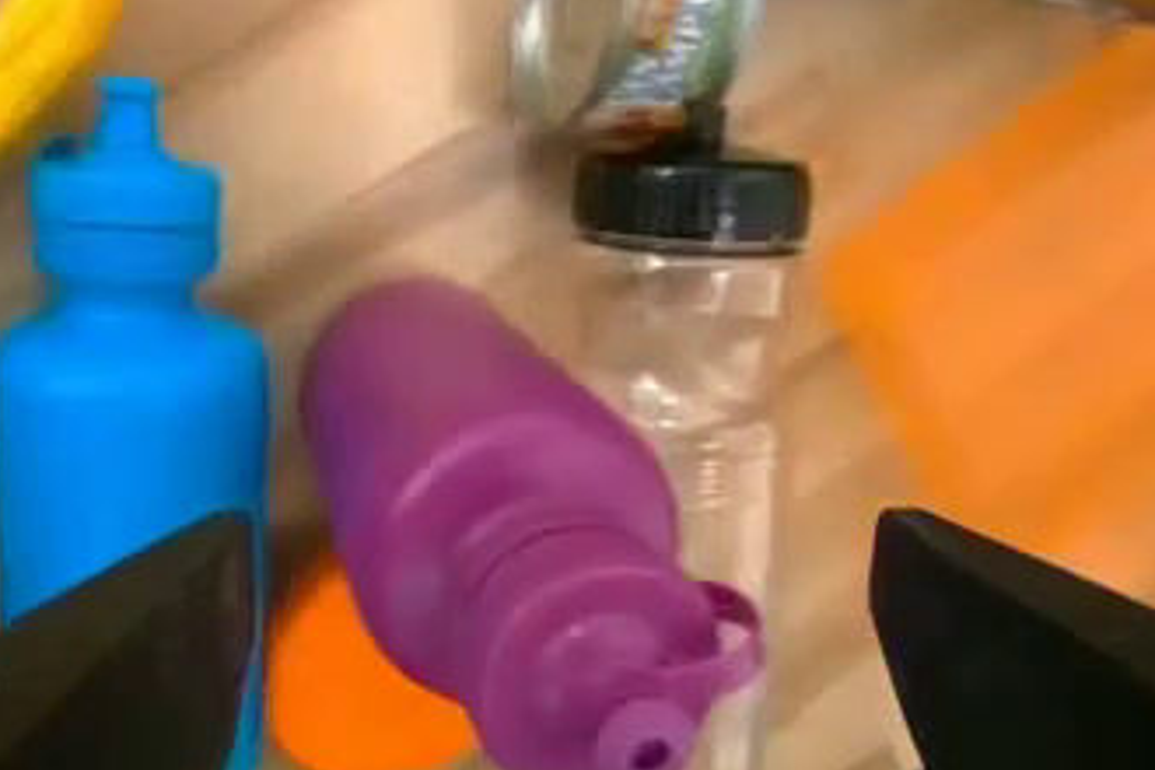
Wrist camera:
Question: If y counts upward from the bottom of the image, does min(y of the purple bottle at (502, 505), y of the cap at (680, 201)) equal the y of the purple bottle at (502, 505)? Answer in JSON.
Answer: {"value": "yes"}

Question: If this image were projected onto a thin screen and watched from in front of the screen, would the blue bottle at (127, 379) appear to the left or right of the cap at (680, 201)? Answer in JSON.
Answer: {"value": "left"}

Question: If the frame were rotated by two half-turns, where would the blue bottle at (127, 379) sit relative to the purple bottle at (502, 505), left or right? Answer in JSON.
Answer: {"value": "left"}

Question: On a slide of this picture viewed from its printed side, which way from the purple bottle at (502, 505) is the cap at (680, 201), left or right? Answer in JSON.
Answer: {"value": "right"}

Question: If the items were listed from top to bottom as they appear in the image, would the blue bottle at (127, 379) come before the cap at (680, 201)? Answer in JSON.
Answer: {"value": "no"}

